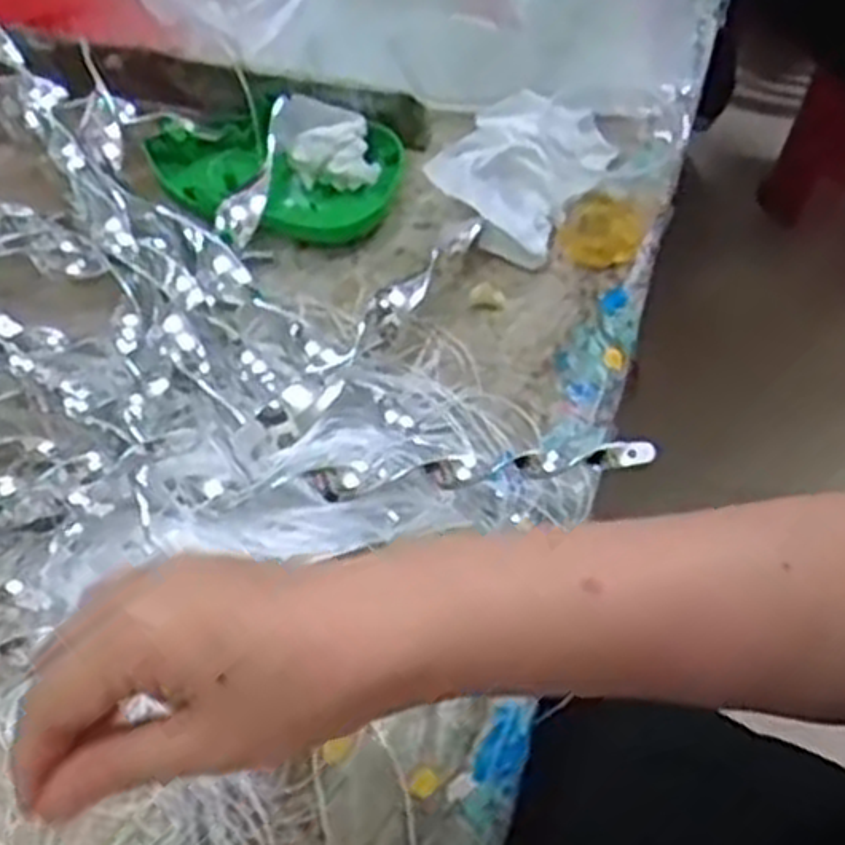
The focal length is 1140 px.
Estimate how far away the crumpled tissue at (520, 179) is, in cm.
60.3
